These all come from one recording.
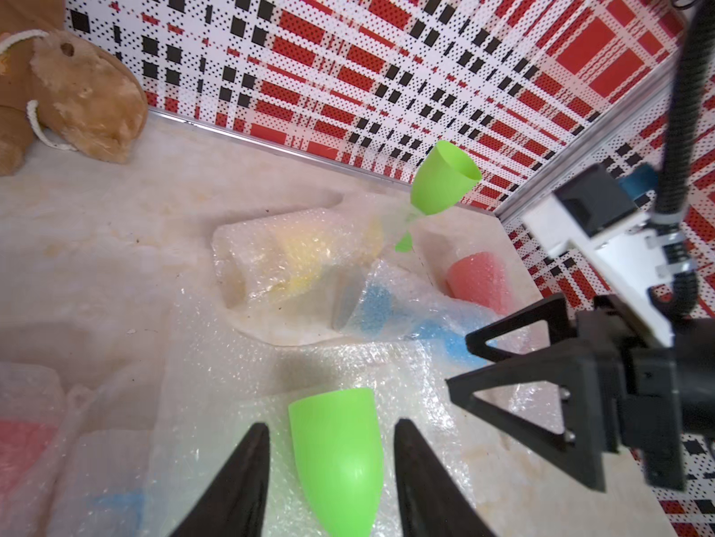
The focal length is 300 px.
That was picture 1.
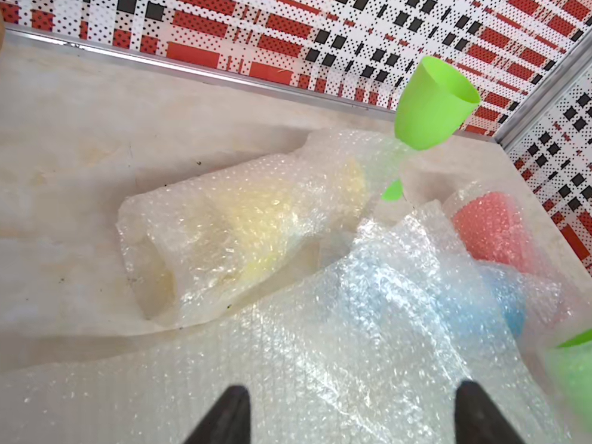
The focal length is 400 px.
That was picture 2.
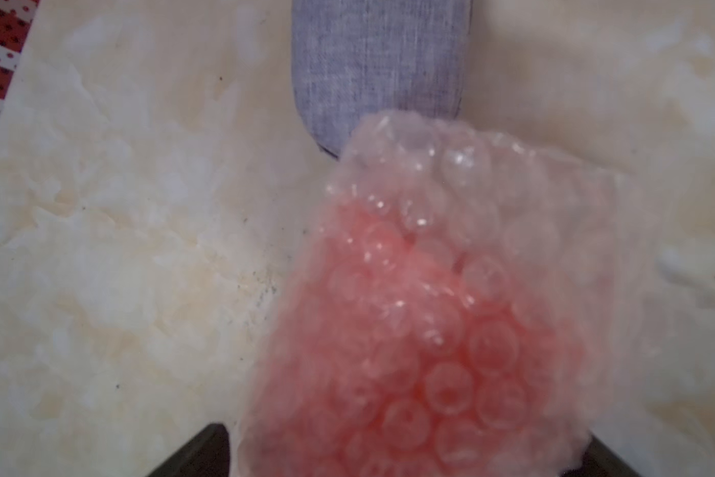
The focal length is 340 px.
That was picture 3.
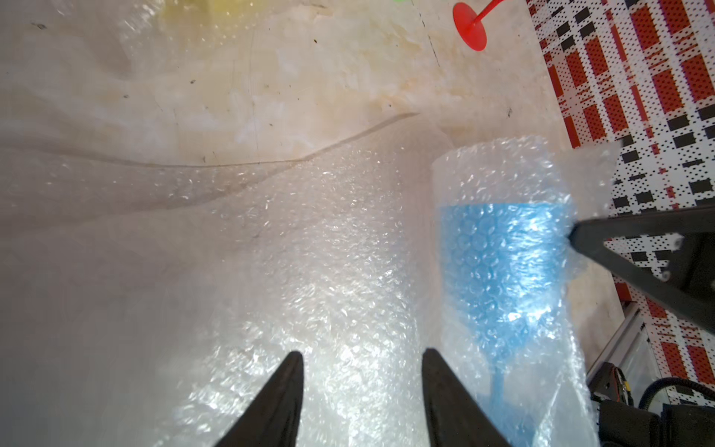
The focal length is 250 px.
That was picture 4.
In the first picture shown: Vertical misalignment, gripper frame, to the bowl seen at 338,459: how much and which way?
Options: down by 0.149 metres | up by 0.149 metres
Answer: down by 0.149 metres
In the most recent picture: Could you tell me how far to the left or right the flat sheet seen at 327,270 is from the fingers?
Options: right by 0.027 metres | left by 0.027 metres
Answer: left by 0.027 metres
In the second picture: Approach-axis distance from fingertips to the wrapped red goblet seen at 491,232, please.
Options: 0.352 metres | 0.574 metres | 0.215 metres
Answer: 0.352 metres
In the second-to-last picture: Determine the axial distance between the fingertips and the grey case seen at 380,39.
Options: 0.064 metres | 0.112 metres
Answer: 0.064 metres
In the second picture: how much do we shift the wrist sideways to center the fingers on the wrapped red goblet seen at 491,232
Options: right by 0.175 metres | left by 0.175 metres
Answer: right by 0.175 metres
